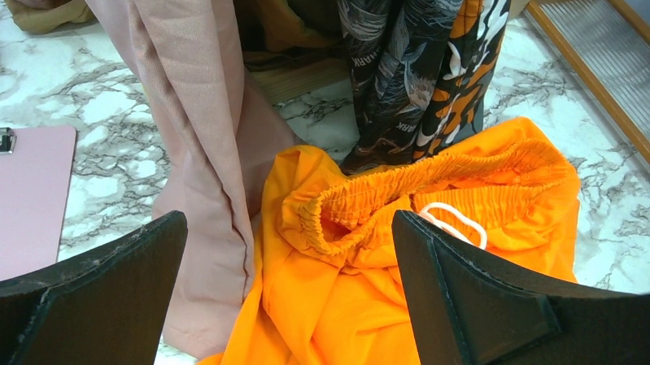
1. Check whether the shorts at (383, 300) sits less than 9 centimeters away from the jaw tips.
no
2. Which way is the flat pink clipboard at (9, 202) from the fingertips, left or right, and how far? Tell me briefly.
About 28.4 centimeters to the left, I think.
3. What's the distance between the gripper's fingertips and the puckered elastic waistband at (416, 182)? Answer in a sentence.
It measures 19.1 centimeters.
4. Robot, how far forward along the gripper's axis is the flat pink clipboard at (9, 202) from your fingertips? Tell me briefly.
11.8 centimeters or so.
